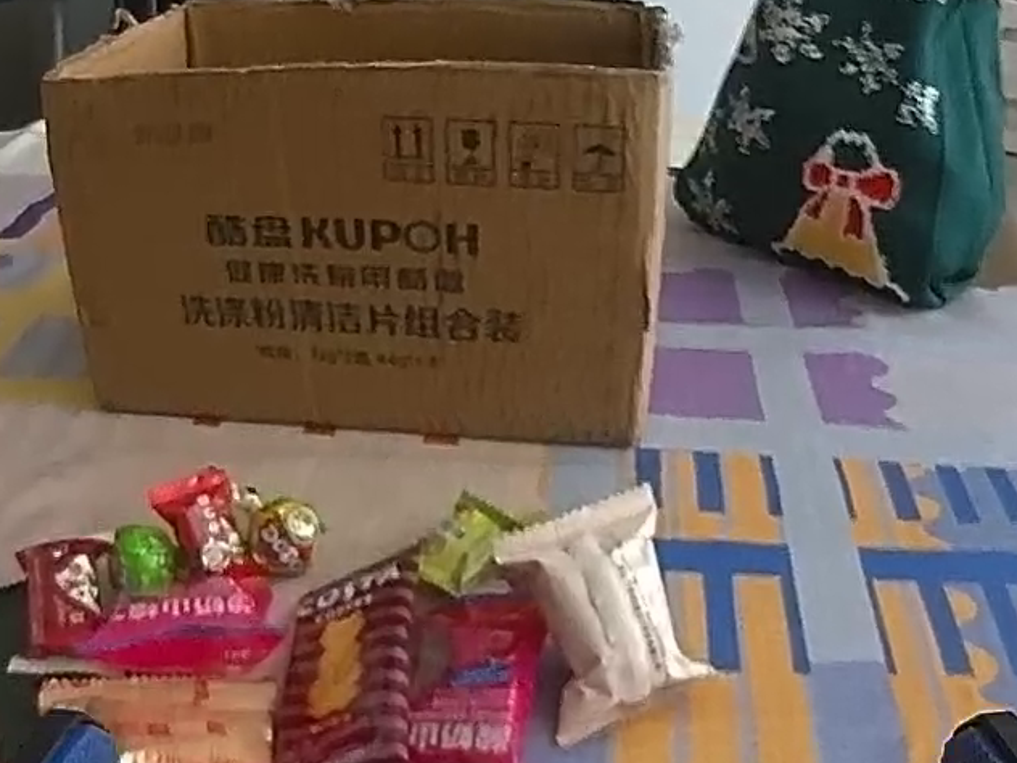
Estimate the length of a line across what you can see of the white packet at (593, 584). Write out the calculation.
Real size ≈ 5.9 cm
Edges: (569, 512), (636, 707)
Apparent size = √((636 − 569)² + (707 − 512)²) = 206 px
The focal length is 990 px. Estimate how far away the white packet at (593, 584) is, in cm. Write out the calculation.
Distance = focal length × real size ÷ apparent size = 990 × 5.9 ÷ 206 = 28.4 cm
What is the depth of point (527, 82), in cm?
30.8
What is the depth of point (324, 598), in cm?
30.1
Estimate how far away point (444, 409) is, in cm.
38.6
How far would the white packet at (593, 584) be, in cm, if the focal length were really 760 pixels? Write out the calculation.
Distance = focal length × real size ÷ apparent size = 760 × 5.9 ÷ 206 = 21.8 cm
